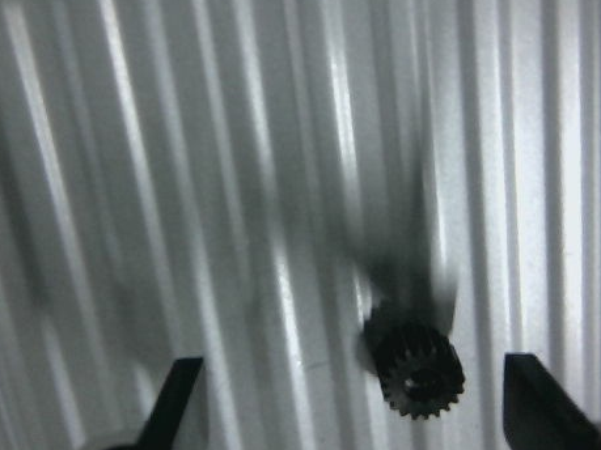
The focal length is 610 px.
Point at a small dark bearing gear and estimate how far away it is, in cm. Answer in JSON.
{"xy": [417, 363], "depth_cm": 15.0}
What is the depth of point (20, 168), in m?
0.142
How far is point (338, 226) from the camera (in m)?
0.153
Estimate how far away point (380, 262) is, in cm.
15.6
